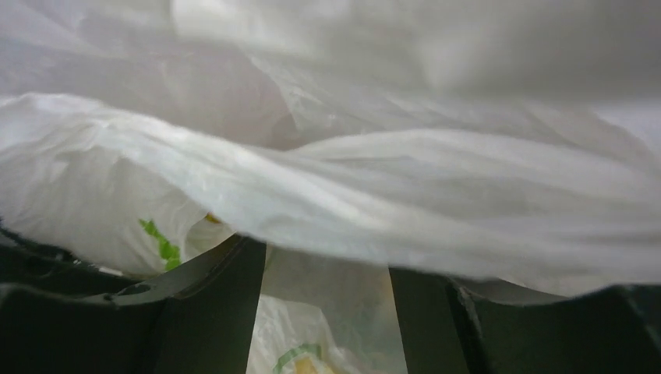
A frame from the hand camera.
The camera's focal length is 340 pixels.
Query: Let me know the depth of the spot at (376,60). Measure in cm. No need to be exact. Just the number.
Result: 18
Query: Give me the range from the camera to the spot at (383,258). Measure in cm. No need to be exact. Just the number.
Result: 16
Query: How much distance separates the camera from the spot at (224,184), in cm? No need to be exact. Just the number.
Result: 16
Query: please estimate depth for the spot at (592,61)
Measure in cm. No need to be exact. Just the number.
Result: 16
Query: So is the spot at (241,155) further from the camera than 9 centimeters, would you say? Yes or no?
Result: yes
